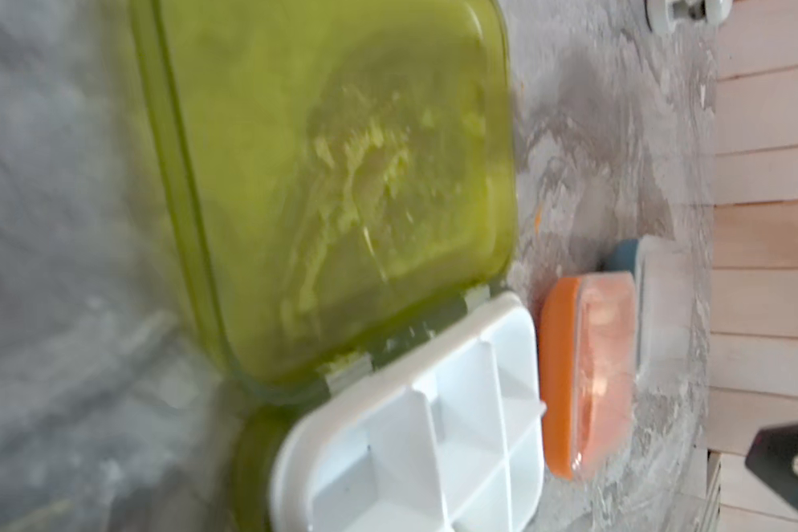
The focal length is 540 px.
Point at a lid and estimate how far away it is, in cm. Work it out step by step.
Location: (587, 331)
Edges: (588, 274), (588, 474)
Span in pixels = 474 − 274 = 200 px
True span ≈ 6.8 cm
Distance from the camera = focal length × true span ÷ span in pixels = 540 × 6.8 ÷ 200 = 18.4 cm
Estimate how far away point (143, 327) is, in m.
0.080
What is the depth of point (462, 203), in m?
0.147
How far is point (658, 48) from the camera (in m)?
0.308
